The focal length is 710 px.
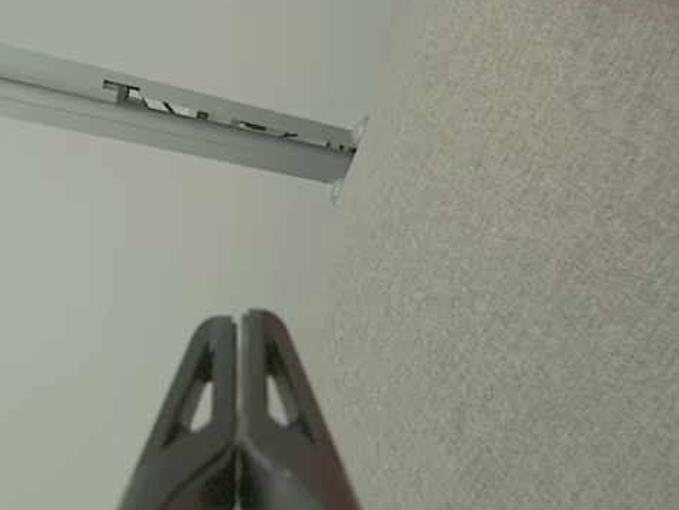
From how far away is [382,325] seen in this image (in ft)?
1.119

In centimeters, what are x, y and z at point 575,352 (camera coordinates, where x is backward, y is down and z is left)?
(-21.4, 2.8, -6.5)

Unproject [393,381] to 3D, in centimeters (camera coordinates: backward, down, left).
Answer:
(-31.9, 5.6, -2.2)

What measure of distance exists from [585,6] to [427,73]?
0.113 meters

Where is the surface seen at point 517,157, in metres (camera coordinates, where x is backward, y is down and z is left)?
(-0.266, -0.034, -0.062)

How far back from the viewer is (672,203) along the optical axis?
19.6 cm

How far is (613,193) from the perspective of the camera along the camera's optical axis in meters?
0.217

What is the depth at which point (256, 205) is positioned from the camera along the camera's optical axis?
2.040 ft

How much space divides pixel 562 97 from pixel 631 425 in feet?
0.366

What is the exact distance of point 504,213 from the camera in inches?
10.45

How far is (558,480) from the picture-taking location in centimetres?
20.6

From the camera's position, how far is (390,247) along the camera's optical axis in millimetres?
354

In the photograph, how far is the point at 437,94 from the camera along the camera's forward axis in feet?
1.115

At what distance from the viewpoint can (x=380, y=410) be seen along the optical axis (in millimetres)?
322
